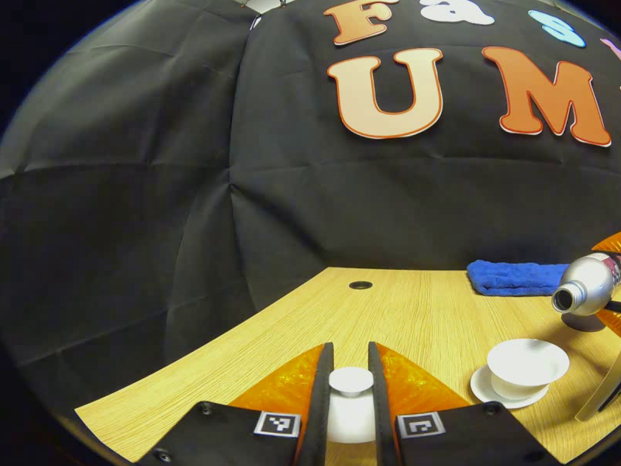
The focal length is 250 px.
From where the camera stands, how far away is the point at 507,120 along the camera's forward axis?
41.0 cm

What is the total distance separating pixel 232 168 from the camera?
73.7 centimetres

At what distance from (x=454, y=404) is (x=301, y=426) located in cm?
6.0

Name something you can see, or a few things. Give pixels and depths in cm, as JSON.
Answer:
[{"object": "teacup lid", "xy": [351, 402], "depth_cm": 8.2}, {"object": "wooden table", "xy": [408, 316], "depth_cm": 39.9}]

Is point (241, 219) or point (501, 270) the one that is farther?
point (241, 219)

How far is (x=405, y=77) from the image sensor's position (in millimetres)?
503

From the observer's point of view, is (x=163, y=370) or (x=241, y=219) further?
(x=241, y=219)

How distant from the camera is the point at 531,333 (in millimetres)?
239

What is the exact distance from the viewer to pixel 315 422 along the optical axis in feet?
0.20

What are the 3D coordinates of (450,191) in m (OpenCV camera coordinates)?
(0.349, -0.123, 0.545)

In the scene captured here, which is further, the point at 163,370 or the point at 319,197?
the point at 319,197

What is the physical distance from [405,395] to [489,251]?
2.065 ft

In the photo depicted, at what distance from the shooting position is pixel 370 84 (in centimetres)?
54.9

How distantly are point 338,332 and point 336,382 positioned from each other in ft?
1.00

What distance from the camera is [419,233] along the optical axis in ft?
2.01

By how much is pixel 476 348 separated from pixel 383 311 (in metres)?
0.20

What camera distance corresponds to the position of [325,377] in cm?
9.7

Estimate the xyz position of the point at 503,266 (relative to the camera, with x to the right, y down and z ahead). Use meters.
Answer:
(0.488, 0.093, 0.487)
